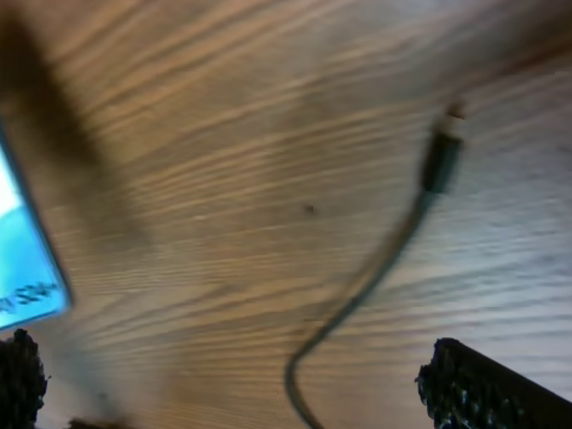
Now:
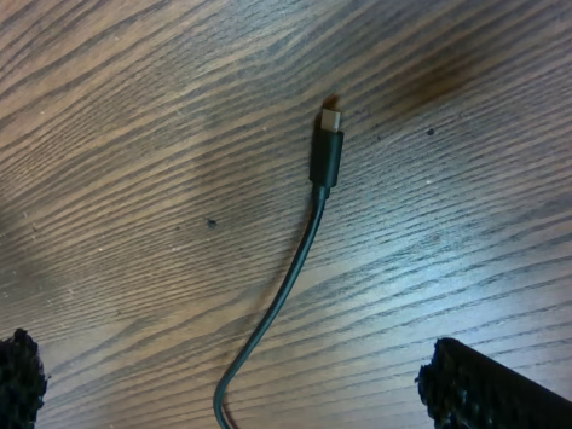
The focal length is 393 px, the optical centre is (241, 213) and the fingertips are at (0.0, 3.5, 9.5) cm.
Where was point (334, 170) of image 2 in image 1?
[444, 178]
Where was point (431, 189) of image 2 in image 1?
[553, 208]
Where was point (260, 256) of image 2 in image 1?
[353, 248]
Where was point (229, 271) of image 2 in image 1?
[319, 256]
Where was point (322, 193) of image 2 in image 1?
[428, 198]
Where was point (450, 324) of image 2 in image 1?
[545, 347]
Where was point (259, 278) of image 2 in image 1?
[348, 268]
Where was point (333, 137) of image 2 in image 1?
[449, 145]
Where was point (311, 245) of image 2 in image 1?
[407, 246]
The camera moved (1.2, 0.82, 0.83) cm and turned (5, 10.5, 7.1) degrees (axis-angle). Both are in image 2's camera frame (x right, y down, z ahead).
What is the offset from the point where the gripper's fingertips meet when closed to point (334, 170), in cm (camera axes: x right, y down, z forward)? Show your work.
Match in image 1: (444, 178)
Lens distortion: small
Without the rotation = (444, 178) rotated by (-5, -10.5, -7.1) degrees = (356, 195)
Shift in y = 195 - 170 = 25 px
Pixels from centre = 195 - 213 = -18 px
Depth = (focal length · move down - pixels from centre · move ahead) / shift = (393 · 0.82 - (-18) · 0.83) / 25 = (322.26 - (-14.94)) / 25 = 337.2 / 25 = 13.5 cm
Right of the camera = (x - centre x) · depth / focal length = (334 - 241) · 13.5 / 393 = 3.2 cm
Down from the camera = (y - centre y) · depth / focal length = (170 - 213) · 13.5 / 393 = -1.5 cm
Offset = (right, down, depth) - fingertips = (3.2, -1.5, 13.5) - (0.0, 3.5, 9.5) = (3.2, -5.0, 4.0) cm
Between the fingers? no
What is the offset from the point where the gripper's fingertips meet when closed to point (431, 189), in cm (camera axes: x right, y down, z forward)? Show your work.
Match in image 1: (553, 208)
Lens distortion: small
Without the rotation = (553, 208) rotated by (-5, -10.5, -7.1) degrees = (449, 211)
Shift in y = 211 - 189 = 22 px
Pixels from centre = 211 - 213 = -2 px
Depth = (focal length · move down - pixels from centre · move ahead) / shift = (393 · 0.82 - (-2) · 0.83) / 22 = (322.26 - (-1.66)) / 22 = 323.92 / 22 = 14.7 cm
Right of the camera = (x - centre x) · depth / focal length = (431 - 241) · 14.7 / 393 = 7.1 cm
Down from the camera = (y - centre y) · depth / focal length = (189 - 213) · 14.7 / 393 = -0.9 cm
Offset = (right, down, depth) - fingertips = (7.1, -0.9, 14.7) - (0.0, 3.5, 9.5) = (7.1, -4.4, 5.2) cm
Between the fingers? no
